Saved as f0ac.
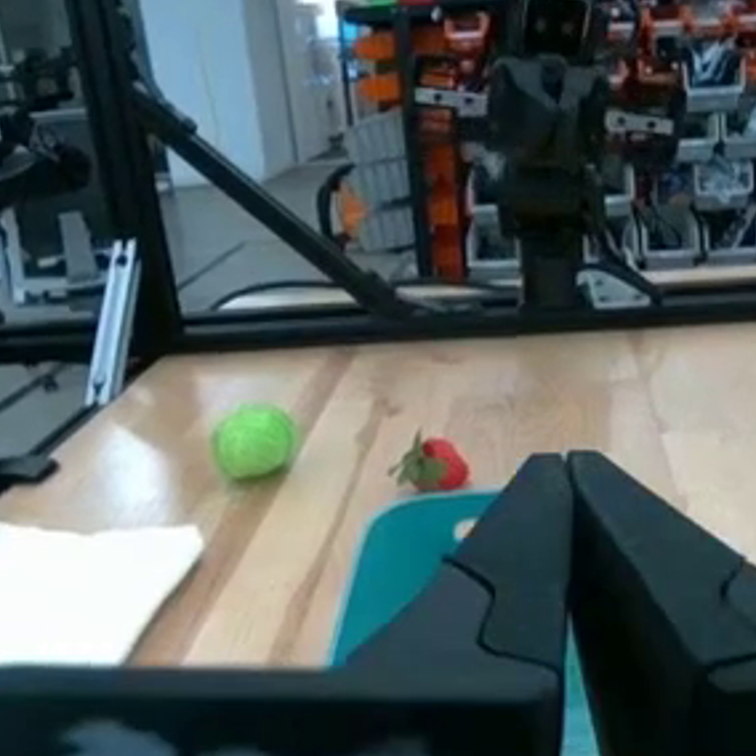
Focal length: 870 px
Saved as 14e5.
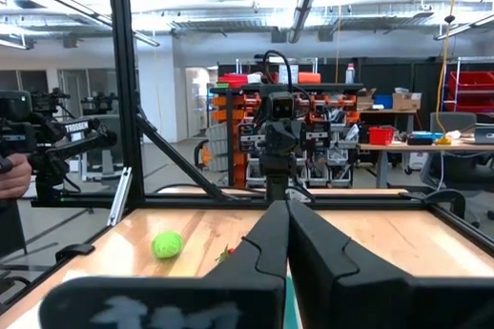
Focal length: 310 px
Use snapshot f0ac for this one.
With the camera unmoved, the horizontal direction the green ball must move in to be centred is right.
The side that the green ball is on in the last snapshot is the left.
